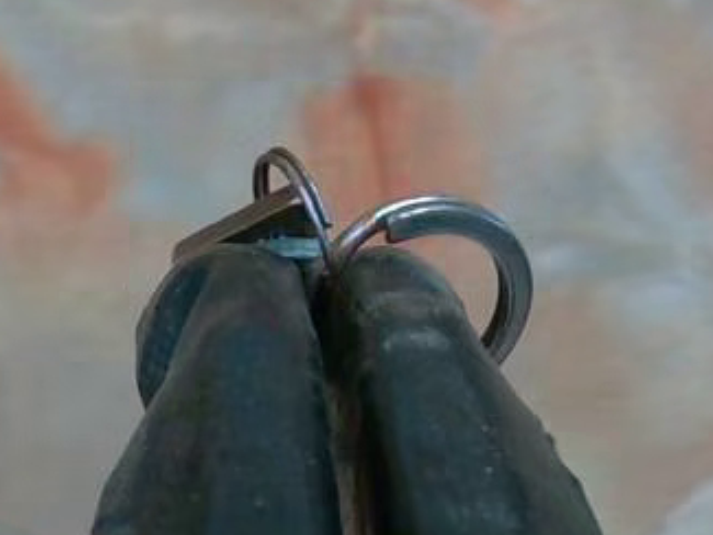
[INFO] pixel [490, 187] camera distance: 7 inches
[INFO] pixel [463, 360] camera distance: 3 inches
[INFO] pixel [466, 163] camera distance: 7 inches
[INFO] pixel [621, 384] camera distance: 9 inches
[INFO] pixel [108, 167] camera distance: 7 inches
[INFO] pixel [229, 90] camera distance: 7 inches
